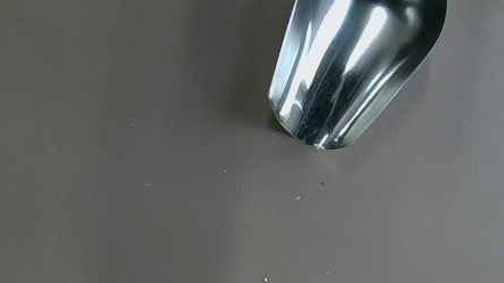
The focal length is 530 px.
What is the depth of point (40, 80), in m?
0.37
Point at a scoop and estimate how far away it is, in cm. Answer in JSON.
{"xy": [370, 9], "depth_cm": 35.5}
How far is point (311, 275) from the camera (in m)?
0.38
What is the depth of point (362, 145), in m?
0.38
